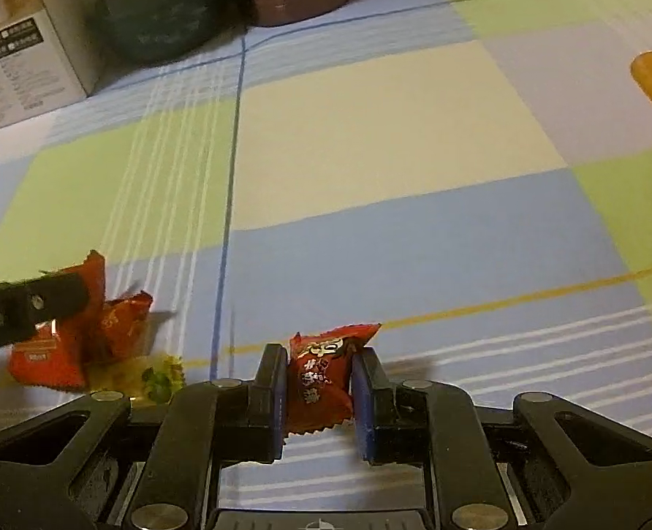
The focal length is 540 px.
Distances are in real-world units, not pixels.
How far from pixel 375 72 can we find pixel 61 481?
12.79 inches

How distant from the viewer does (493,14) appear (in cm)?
36.0

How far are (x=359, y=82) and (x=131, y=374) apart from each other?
0.743ft

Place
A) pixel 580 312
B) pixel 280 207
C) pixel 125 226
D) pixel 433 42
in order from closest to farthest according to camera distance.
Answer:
pixel 580 312
pixel 280 207
pixel 125 226
pixel 433 42

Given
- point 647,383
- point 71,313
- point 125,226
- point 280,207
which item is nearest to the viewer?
point 647,383

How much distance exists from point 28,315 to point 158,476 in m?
0.150

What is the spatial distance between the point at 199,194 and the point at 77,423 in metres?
0.229

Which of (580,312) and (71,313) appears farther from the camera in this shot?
(71,313)

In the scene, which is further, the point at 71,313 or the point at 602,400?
the point at 71,313

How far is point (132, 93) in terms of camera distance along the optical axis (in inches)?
16.21

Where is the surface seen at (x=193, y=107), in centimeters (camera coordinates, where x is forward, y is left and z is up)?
(37.0, 9.4, 11.1)

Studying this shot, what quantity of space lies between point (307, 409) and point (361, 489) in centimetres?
5.8

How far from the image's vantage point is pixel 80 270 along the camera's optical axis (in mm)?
238

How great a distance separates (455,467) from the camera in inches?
2.76

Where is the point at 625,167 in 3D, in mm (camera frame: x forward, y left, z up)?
(232, -144, 45)

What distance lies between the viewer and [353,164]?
283 millimetres

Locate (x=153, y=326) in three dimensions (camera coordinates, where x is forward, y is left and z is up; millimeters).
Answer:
(243, 79, -29)

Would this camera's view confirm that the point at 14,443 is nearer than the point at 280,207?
Yes

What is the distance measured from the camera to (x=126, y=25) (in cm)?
40.6

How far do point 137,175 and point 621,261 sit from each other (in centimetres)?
27.8

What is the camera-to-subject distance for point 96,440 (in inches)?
2.96

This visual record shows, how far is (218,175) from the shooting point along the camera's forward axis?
0.307 m

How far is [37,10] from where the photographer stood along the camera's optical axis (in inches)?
14.27
